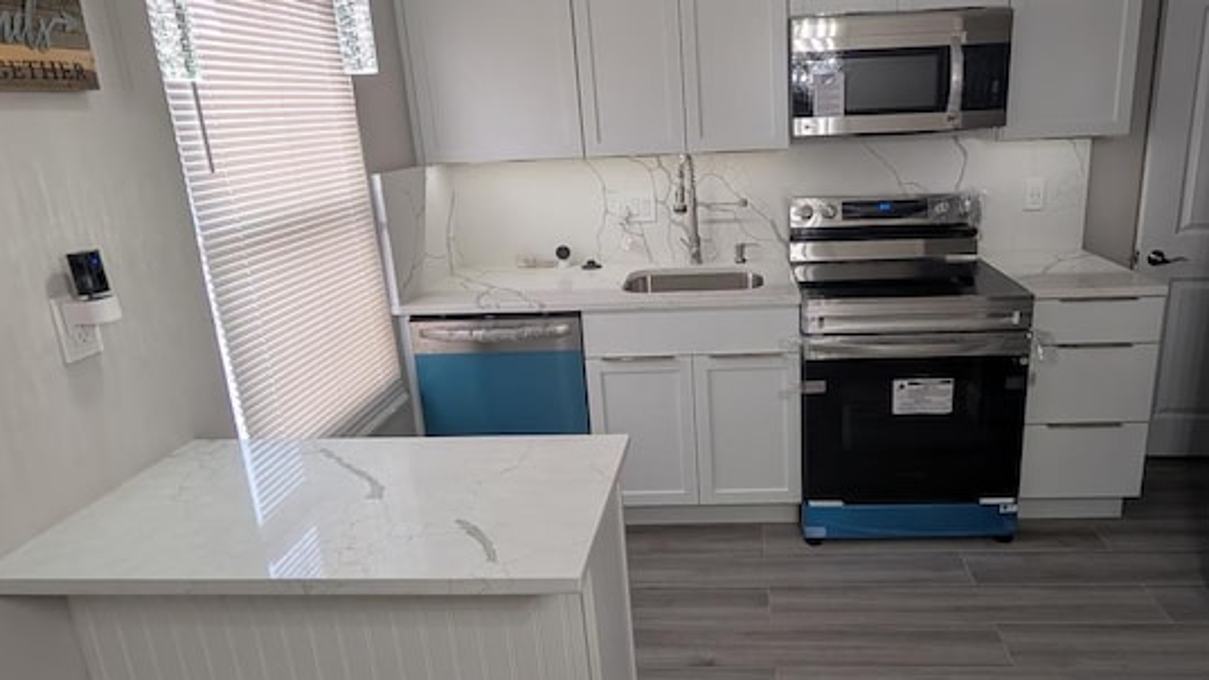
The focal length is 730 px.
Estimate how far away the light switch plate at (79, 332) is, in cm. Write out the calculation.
Opposite edges: (65, 297), (82, 362)
True size ~ 12.7 cm
Apparent size = sqrt((82 - 65)**2 + (362 - 297)**2) = 67 px
Distance from the camera = focal length * true size / apparent size = 730 * 12.7 / 67 = 138.4 cm
